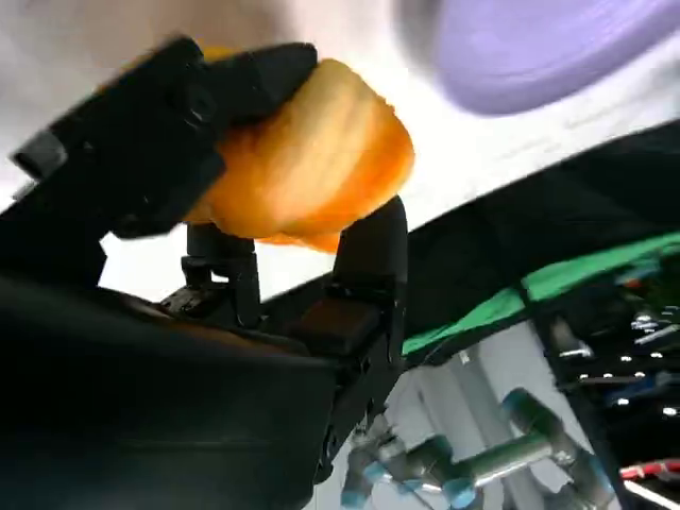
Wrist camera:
> What's the depth to the surface at column 18, row 121? A rough figure will do. Reply in plain English.
About 6 inches.
> Give me the range from the camera to the surface at column 66, row 34. A rough figure will do. Reply in plain English.
I'd say 5 inches.
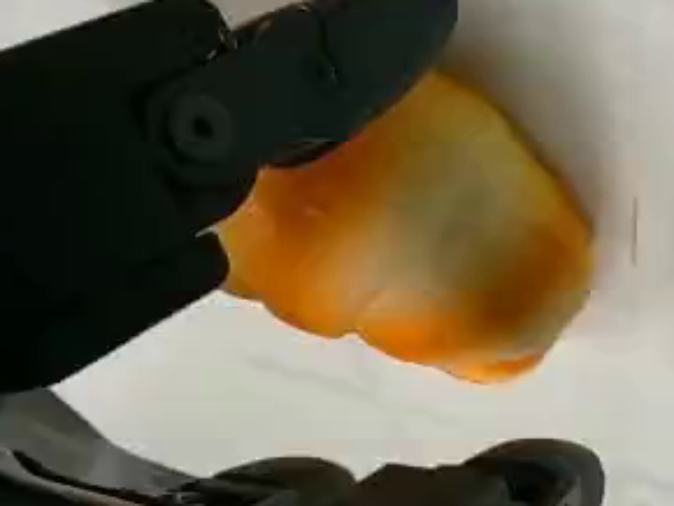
> What's the depth to the surface at column 610, row 360? A rough figure will do. Reply in plain English.
About 9 inches.
> Give me the range from the camera to the surface at column 600, row 409. A rough figure will do. Reply in plain English.
I'd say 10 inches.
